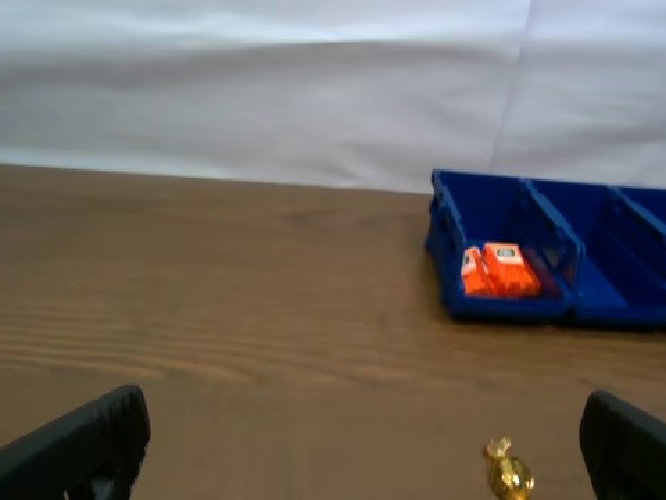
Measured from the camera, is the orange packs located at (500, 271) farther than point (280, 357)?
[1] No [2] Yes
2
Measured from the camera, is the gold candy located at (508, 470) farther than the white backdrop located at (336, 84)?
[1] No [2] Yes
1
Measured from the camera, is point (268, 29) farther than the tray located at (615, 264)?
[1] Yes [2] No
1
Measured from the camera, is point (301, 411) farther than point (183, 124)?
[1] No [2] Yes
1
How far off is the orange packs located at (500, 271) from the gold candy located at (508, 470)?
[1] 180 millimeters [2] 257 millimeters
1
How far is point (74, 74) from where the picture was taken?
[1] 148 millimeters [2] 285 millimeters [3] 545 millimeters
3
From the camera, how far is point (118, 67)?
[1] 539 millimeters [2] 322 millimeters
1
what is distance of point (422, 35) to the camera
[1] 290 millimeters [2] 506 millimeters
2
